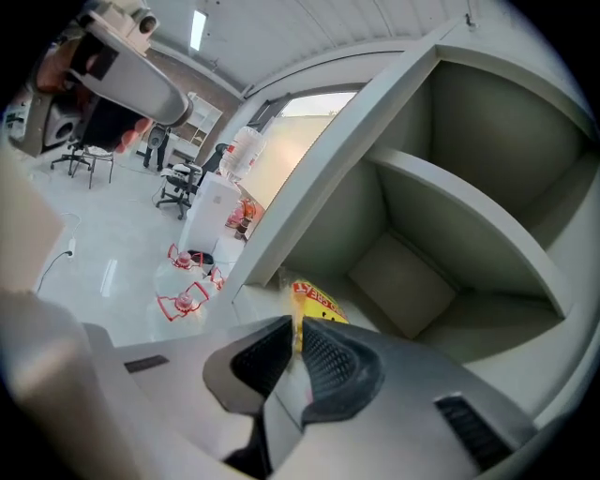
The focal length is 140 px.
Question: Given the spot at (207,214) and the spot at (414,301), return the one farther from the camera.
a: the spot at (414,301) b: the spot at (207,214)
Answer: b

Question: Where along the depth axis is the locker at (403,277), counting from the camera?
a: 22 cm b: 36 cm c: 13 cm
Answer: b

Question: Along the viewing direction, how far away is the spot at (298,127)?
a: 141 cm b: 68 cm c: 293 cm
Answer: a

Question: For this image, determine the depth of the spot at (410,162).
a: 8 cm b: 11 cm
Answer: b

